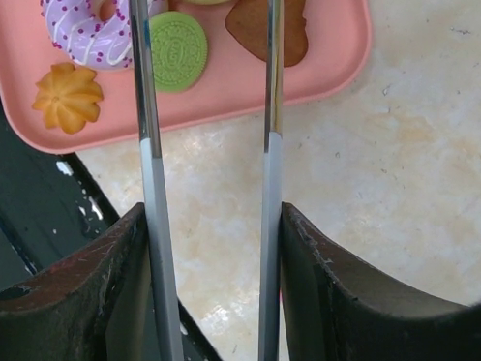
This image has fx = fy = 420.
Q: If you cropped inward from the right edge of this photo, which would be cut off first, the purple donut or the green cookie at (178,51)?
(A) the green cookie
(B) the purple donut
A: (A) the green cookie
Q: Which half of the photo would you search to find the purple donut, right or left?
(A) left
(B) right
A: (A) left
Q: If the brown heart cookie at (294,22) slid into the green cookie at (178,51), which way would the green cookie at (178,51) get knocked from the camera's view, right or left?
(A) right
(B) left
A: (B) left
